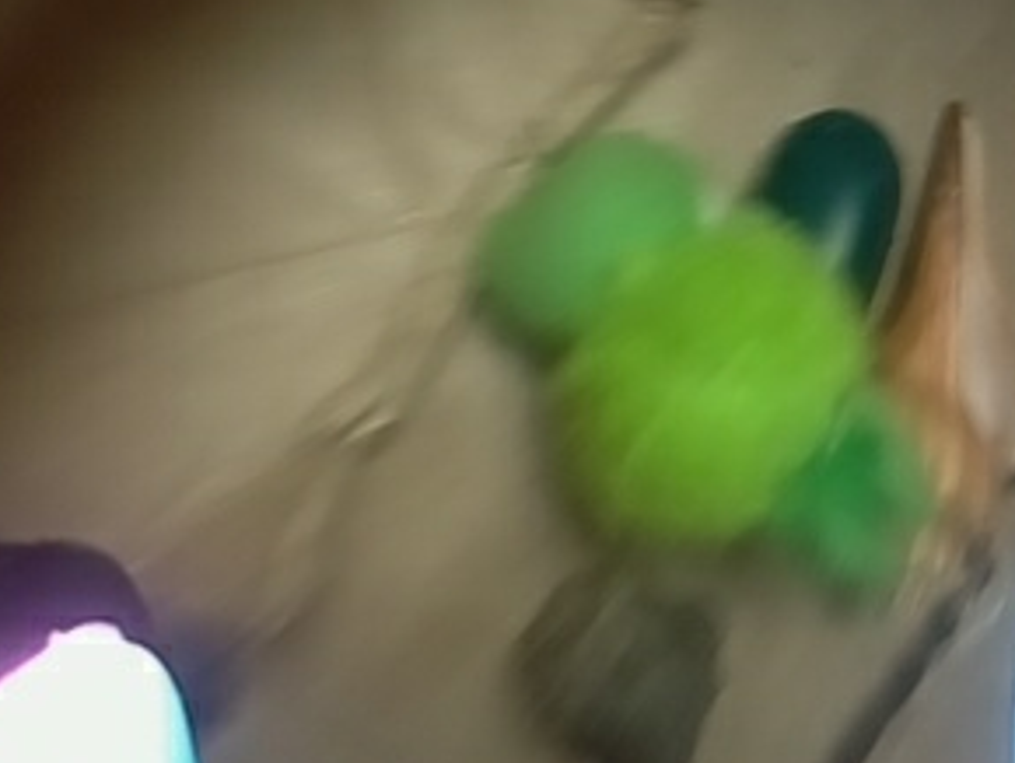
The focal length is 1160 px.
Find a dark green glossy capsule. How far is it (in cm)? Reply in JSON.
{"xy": [834, 187], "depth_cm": 18.2}
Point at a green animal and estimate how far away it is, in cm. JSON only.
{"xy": [701, 355], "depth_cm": 14.6}
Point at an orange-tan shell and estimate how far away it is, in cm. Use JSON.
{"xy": [950, 302], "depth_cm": 18.8}
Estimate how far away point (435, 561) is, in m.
0.18
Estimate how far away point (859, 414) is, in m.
0.15
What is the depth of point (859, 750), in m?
0.19
